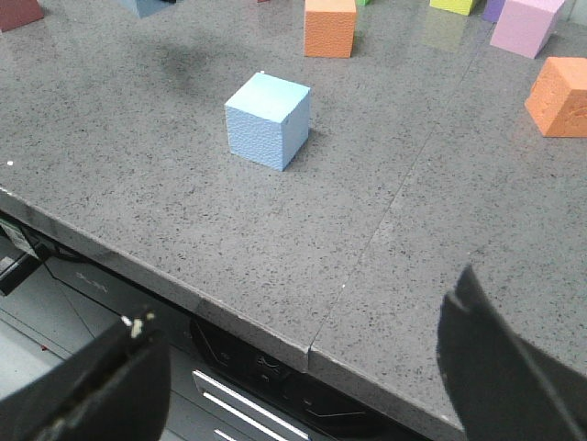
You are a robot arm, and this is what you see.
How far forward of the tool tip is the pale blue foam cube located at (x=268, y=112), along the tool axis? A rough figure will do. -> 0.31 metres
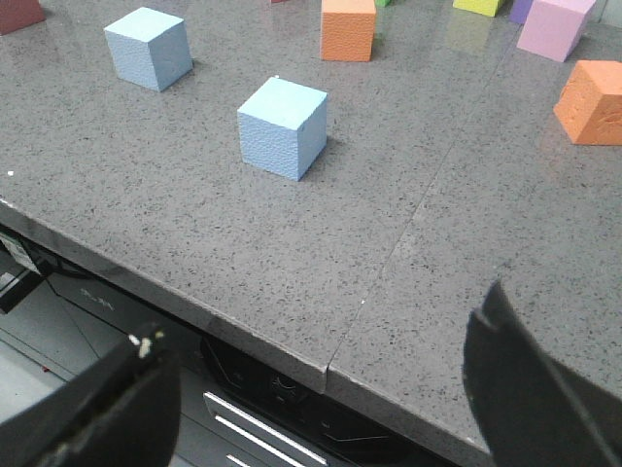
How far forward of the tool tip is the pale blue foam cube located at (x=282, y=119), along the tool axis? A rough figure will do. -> 0.31 metres
